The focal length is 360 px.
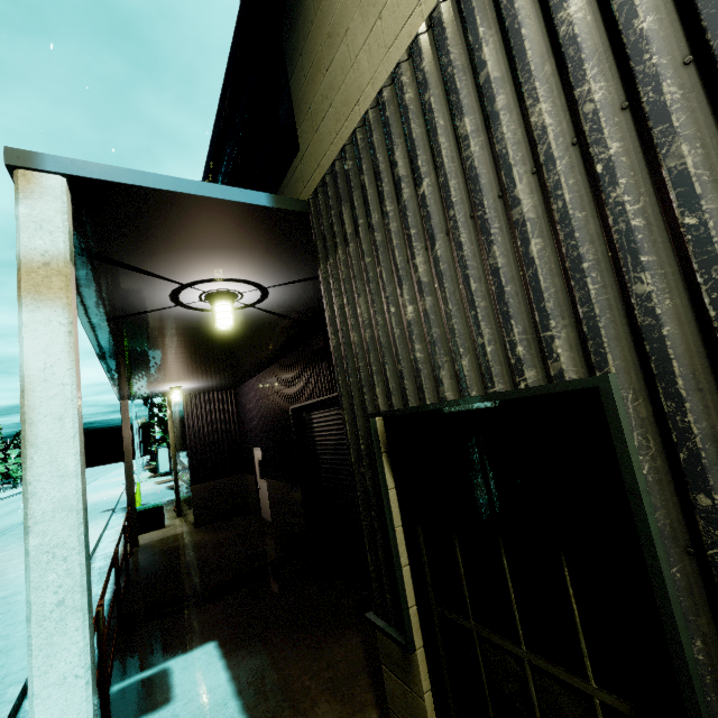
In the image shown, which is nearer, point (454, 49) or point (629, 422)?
point (629, 422)

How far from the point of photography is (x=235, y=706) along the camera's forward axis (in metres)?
4.14

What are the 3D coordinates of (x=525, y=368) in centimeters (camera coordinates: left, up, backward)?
(-71, -4, -153)

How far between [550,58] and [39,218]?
286 cm

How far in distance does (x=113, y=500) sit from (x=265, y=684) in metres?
29.0

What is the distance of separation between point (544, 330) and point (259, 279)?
3730 millimetres

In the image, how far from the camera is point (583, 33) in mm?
1257

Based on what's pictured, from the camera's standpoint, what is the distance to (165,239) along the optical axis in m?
3.26

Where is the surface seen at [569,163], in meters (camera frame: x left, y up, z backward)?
(-0.78, 0.72, -1.33)

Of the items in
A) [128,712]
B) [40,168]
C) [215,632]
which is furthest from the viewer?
[215,632]

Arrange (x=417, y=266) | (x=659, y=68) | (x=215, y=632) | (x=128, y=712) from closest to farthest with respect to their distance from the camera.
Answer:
(x=659, y=68)
(x=417, y=266)
(x=128, y=712)
(x=215, y=632)

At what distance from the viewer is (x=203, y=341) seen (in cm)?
683

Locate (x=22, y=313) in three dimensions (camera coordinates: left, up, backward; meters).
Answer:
(1.96, 0.26, -2.09)

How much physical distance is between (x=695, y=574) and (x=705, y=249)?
0.98 metres

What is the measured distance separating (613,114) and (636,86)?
8 cm

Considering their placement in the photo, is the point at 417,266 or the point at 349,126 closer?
the point at 417,266

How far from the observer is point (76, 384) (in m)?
2.19

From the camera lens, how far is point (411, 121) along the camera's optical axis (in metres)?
2.03

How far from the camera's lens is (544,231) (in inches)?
55.9

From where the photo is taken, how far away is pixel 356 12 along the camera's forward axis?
7.89 ft

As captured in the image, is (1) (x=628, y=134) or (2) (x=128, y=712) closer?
(1) (x=628, y=134)

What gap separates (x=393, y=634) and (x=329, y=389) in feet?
17.5

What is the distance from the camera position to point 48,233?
224 centimetres
